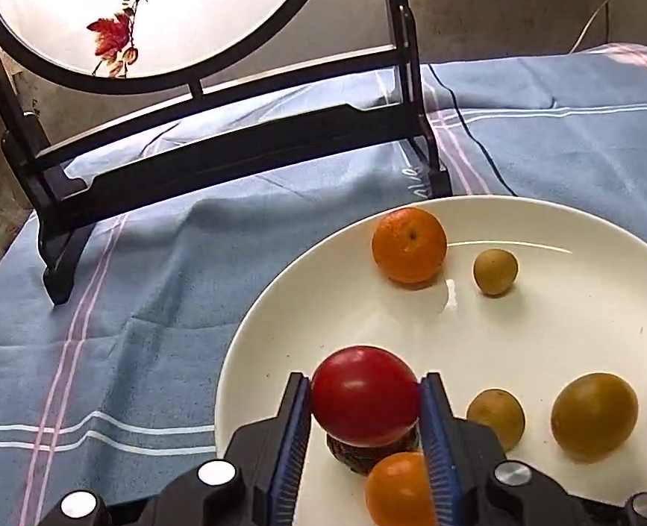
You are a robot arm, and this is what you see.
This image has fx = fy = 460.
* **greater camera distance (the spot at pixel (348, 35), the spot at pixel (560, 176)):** spot at pixel (348, 35)
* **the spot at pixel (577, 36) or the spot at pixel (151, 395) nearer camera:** spot at pixel (151, 395)
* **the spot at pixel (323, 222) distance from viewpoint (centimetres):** 36
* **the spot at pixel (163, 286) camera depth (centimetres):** 32
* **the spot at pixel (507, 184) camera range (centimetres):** 35
